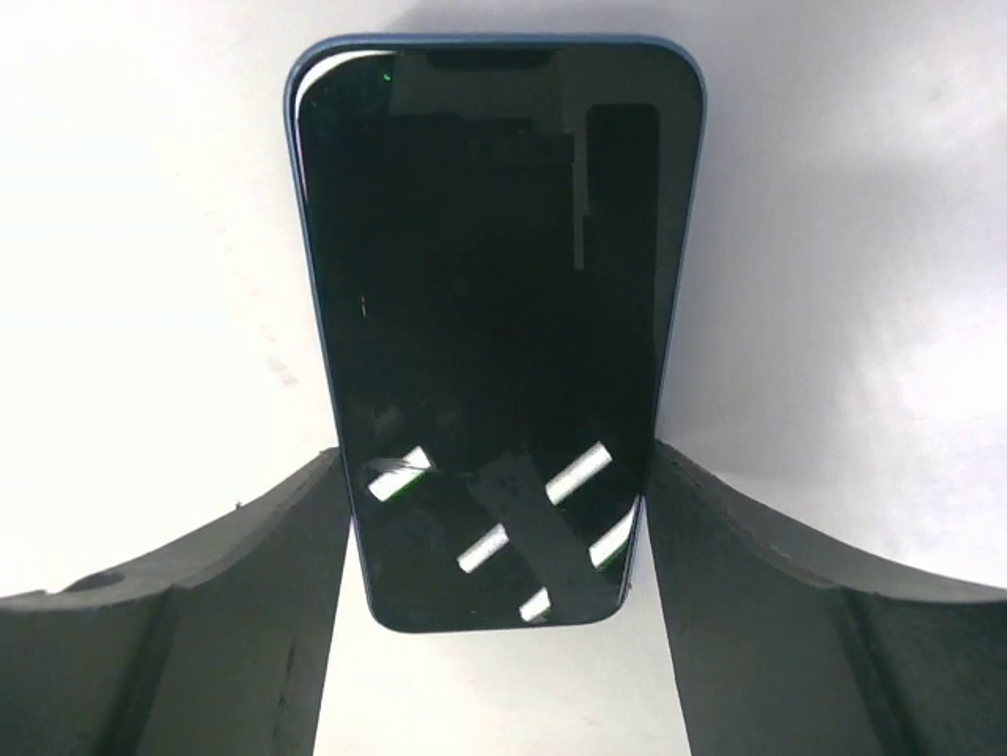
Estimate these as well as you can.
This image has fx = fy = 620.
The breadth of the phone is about 0.070 m.
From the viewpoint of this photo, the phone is 0.120 m away.
